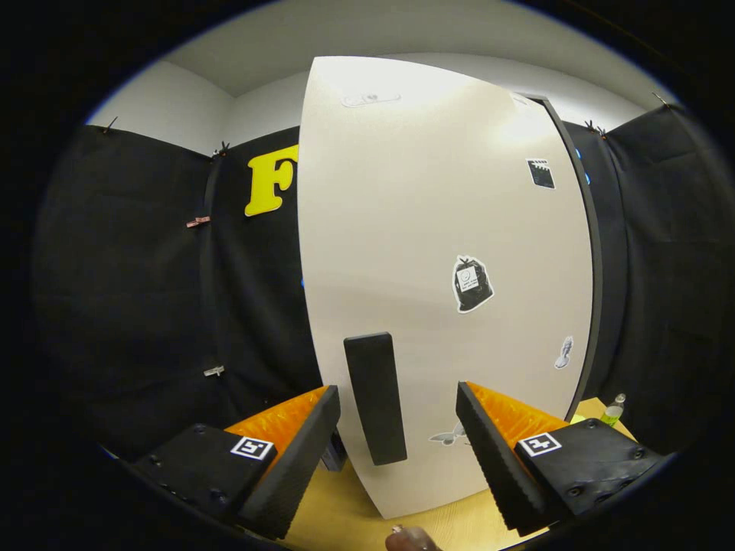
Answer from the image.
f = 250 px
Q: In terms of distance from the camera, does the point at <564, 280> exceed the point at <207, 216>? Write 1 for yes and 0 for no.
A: 0
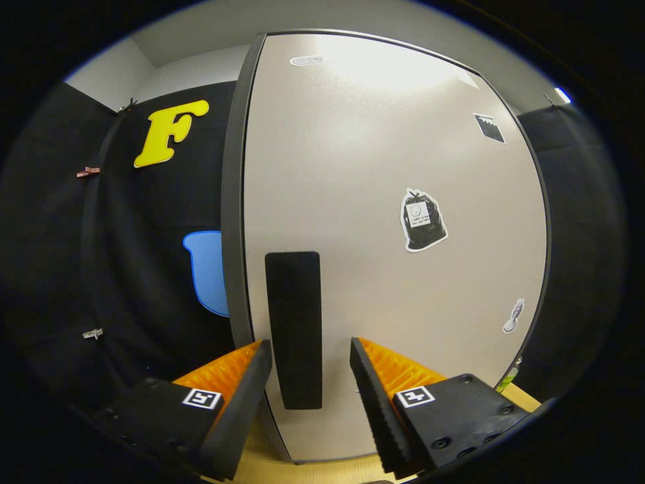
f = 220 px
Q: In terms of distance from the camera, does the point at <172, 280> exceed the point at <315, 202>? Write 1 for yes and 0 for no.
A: 1
